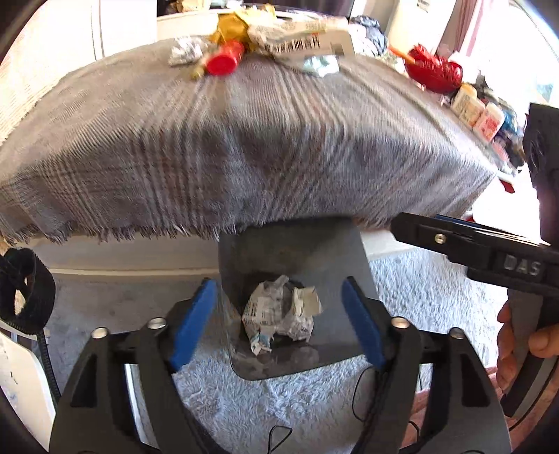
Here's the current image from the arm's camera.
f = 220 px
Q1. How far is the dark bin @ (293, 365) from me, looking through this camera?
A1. about 0.196 m

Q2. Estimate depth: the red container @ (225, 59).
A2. about 0.171 m

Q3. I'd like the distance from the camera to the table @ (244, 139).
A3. about 0.147 m

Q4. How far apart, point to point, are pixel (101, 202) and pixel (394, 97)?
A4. about 0.402 m

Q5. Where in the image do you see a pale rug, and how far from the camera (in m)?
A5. (419, 300), 0.501 m

